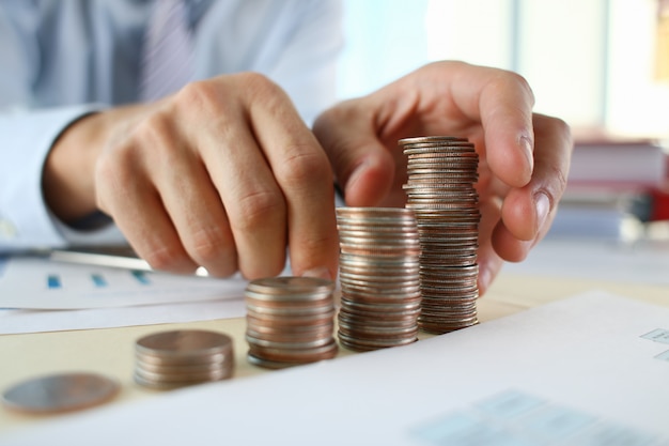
[request] The spot at pixel (x=17, y=194) and the spot at pixel (x=189, y=177): which one is nearer to the camera?
[reply] spot at pixel (x=189, y=177)
[request] Check: the spot at pixel (x=322, y=188) nearer than 7.6 in to camera?
[reply] no
[request] Judging by depth only, is the spot at pixel (x=255, y=133) nearer to the viewer than the stack of coin @ (x=446, y=228)?
[reply] no
